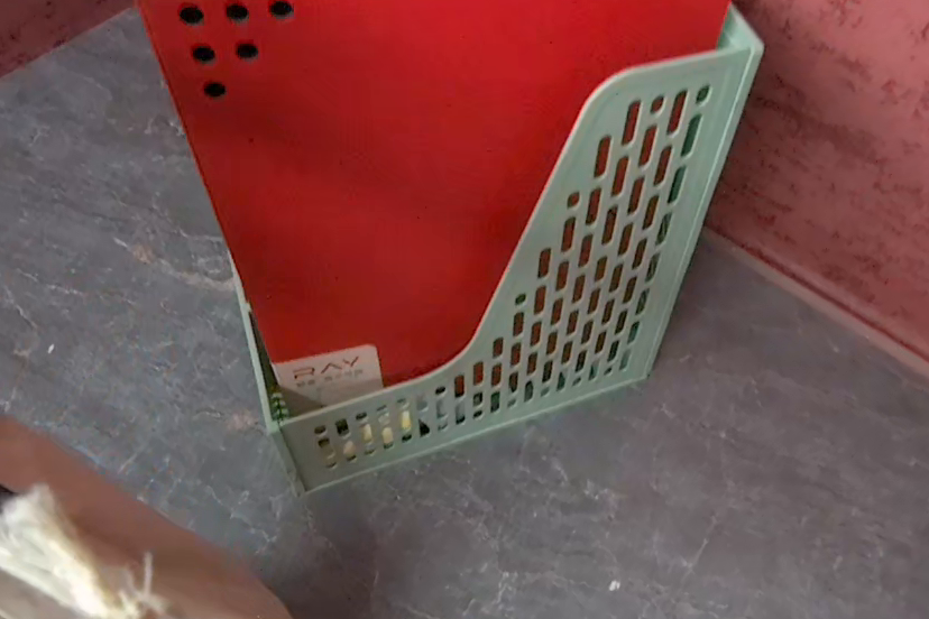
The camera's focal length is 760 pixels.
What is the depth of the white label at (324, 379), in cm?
44.1
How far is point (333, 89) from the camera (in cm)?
30.2
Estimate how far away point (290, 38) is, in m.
0.280
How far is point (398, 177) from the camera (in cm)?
34.8
